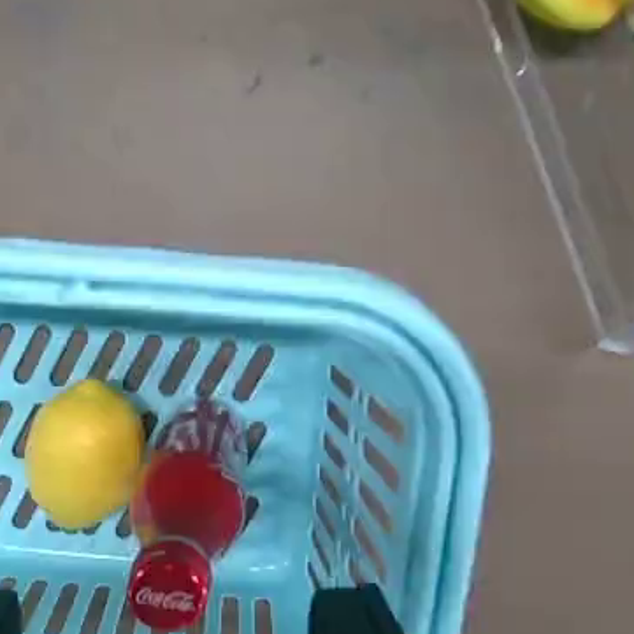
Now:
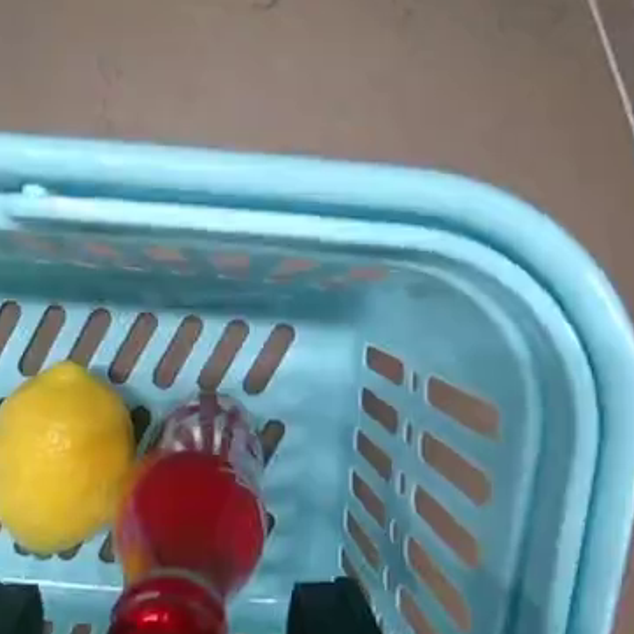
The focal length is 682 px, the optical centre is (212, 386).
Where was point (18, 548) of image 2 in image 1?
[50, 525]
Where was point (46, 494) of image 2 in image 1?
[76, 482]
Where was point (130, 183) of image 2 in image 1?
[144, 283]
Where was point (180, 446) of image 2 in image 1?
[180, 446]
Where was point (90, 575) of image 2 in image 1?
[108, 547]
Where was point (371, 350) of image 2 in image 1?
[333, 368]
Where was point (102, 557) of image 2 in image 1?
[118, 533]
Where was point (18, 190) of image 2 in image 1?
[69, 281]
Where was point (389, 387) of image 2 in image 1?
[343, 400]
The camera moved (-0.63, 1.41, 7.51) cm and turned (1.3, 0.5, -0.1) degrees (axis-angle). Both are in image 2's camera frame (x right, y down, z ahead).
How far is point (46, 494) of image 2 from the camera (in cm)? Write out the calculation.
Same point in image 1: (76, 482)
Lens distortion: small
Without the rotation = (76, 482) rotated by (-1.3, -0.5, 0.1) degrees = (69, 498)
Parallax in x = 69 - 46 = 23 px
Pixels from centre = 69 - 212 = -143 px
Depth = (focal length * move right - pixels from centre * move ahead) / parallax = (682 * (-0.63) - (-143) * 7.51) / 23 = (-429.66 - (-1073.93)) / 23 = 644.27 / 23 = 28.0 cm
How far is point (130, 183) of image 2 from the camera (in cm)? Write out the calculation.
Same point in image 1: (144, 283)
Lens distortion: small
Without the rotation = (144, 283) rotated by (-1.3, -0.5, 0.1) degrees = (138, 299)
Parallax in y = 299 - 183 = 116 px
Pixels from centre = 299 - 386 = -87 px
Depth = (focal length * move down - pixels from centre * move ahead) / parallax = (682 * 1.41 - (-87) * 7.51) / 116 = (961.62 - (-653.37)) / 116 = 1614.99 / 116 = 13.9 cm
